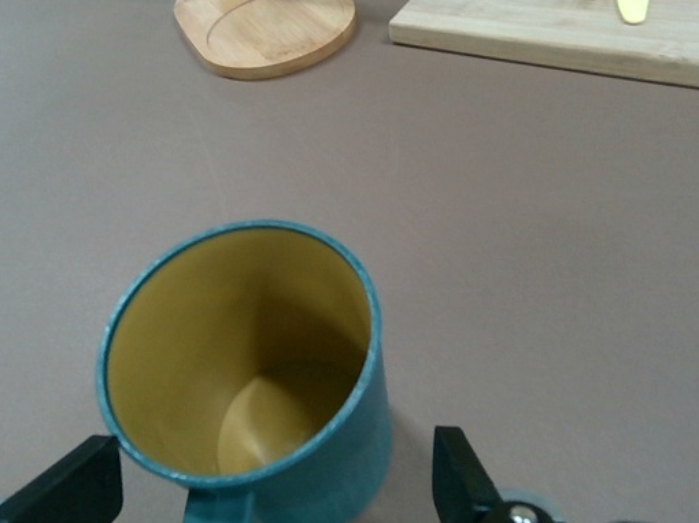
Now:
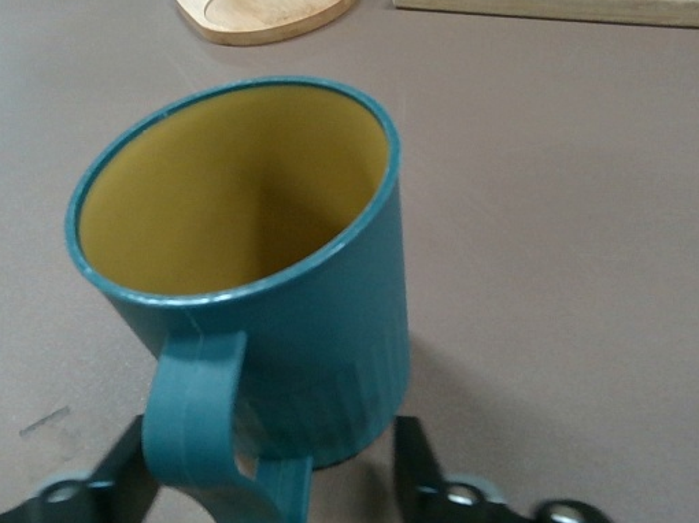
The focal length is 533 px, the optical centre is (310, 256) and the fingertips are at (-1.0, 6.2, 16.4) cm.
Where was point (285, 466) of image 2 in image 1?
out of view
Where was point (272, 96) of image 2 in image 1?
[268, 234]
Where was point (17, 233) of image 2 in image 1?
[39, 285]
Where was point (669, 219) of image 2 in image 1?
[636, 300]
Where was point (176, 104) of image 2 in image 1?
[181, 246]
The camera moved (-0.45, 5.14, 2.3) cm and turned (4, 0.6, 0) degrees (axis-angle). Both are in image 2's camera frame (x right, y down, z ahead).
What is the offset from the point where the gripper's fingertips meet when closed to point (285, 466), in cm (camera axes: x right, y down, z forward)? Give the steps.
Same point in image 1: out of view, so can't triangulate
Estimated depth ≈ 15.0 cm
Right of the camera = (x − centre x) × depth / focal length = (285 − 310) × 15.0 / 533 = -0.7 cm
Down from the camera = (y − centre y) × depth / focal length = (466 − 256) × 15.0 / 533 = 5.9 cm
Offset = (right, down, depth) − fingertips = (-0.7, 5.9, 15.0) − (-1.0, 6.2, 16.4) = (0.3, -0.3, -1.4) cm
Between the fingers? yes
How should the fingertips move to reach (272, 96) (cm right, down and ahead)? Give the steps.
Same point in image 1: (268, 234)
Lens distortion: small
With the camera's turn undone = (268, 234) rotated by (-4, -0.6, 0) degrees = (262, 271)
Disparity in y = 271 − 96 = 175 px
Pixels from centre = 271 − 256 = 15 px
Depth = (focal length × move down − pixels from centre × move ahead) / disparity = (533 × 5.14 − 15 × 2.3) / 175 = (2739.62 − 34.5) / 175 = 2705.12 / 175 = 15.5 cm
Right of the camera = (x − centre x) × depth / focal length = (272 − 310) × 15.5 / 533 = -1.1 cm
Down from the camera = (y − centre y) × depth / focal length = (96 − 256) × 15.5 / 533 = -4.7 cm
Offset = (right, down, depth) − fingertips = (-1.1, -4.7, 15.5) − (-1.0, 6.2, 16.4) = (-0.1, -10.9, -0.9) cm
Between the fingers? no
